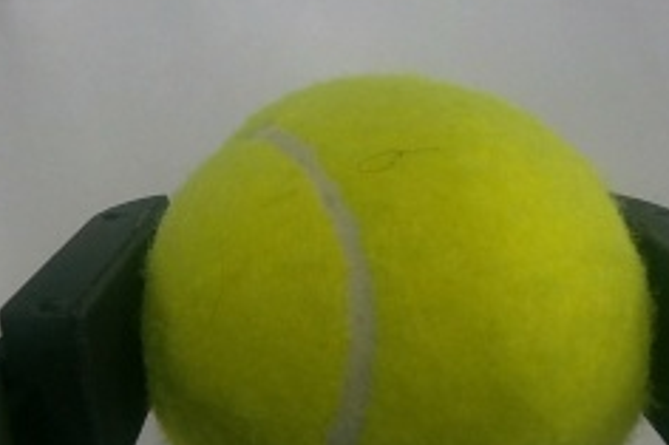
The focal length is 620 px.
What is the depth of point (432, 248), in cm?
6.7
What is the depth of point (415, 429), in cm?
6.5
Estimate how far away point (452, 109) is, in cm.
7.8
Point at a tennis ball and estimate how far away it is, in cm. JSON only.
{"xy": [398, 307], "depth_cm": 6.6}
